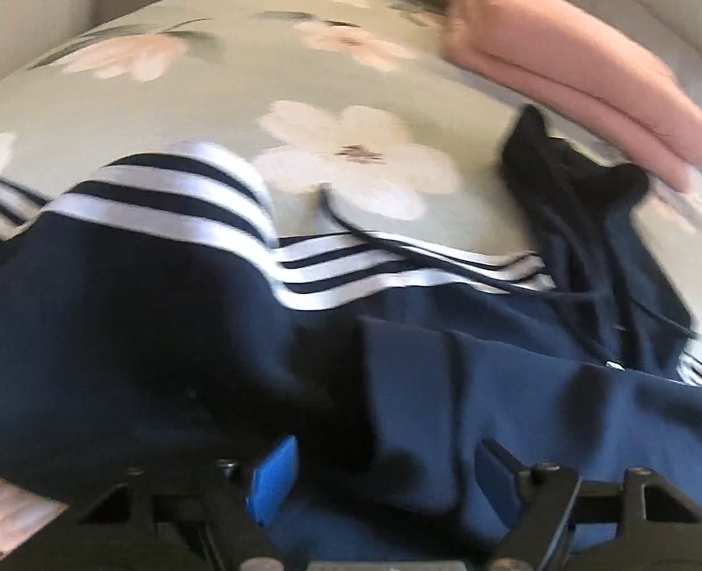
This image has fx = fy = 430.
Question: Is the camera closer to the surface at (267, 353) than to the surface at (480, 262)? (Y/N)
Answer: Y

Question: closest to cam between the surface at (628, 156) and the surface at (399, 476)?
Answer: The surface at (399, 476), I think.

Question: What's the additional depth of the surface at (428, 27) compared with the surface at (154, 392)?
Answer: Around 0.699 m, I think.

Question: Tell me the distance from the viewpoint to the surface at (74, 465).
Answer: Its depth is about 0.140 m.

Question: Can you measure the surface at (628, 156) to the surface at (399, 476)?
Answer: Somewhere around 0.878 m.

